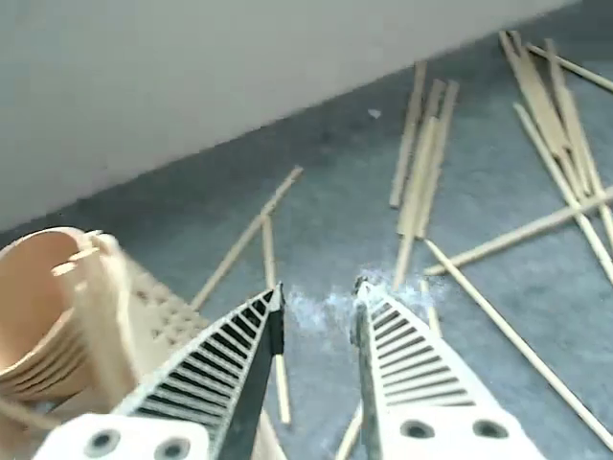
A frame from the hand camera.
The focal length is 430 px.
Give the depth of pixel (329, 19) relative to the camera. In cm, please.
46.0 centimetres
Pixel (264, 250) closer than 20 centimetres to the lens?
nope
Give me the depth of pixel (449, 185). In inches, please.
14.2 inches
